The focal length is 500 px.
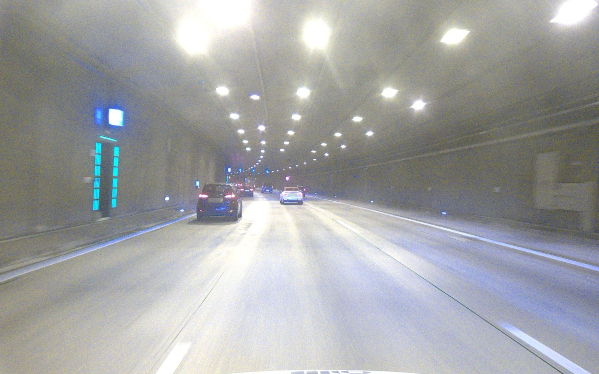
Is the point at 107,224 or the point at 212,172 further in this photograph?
the point at 212,172

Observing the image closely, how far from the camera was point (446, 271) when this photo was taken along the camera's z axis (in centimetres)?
931

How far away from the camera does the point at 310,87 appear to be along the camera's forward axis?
18.9 meters

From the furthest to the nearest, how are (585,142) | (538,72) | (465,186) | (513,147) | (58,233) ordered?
(465,186) > (513,147) > (585,142) > (538,72) > (58,233)

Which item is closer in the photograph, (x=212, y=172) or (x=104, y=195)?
(x=104, y=195)

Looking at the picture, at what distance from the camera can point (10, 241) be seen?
11281 mm

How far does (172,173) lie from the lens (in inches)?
1105

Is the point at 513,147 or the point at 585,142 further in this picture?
the point at 513,147

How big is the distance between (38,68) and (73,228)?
4.69 meters

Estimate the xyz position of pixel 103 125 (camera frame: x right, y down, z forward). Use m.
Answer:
(-6.76, -1.87, 16.98)

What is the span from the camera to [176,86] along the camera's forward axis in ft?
66.2

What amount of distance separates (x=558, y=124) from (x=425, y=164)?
17.0 m

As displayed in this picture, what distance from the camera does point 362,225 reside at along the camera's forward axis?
20.2 meters

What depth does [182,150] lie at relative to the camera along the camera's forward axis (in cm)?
3100

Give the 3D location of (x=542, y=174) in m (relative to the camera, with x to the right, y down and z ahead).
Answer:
(9.21, -0.37, 19.49)

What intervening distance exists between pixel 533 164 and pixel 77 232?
16.9 metres

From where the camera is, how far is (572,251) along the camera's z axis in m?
12.5

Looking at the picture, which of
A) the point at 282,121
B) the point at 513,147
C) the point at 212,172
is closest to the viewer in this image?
the point at 513,147

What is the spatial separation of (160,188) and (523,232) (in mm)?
16914

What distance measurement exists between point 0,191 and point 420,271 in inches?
350

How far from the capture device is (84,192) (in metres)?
15.4

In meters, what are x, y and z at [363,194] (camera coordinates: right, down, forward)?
(6.56, 1.11, 55.67)

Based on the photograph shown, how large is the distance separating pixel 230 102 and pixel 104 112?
736 cm
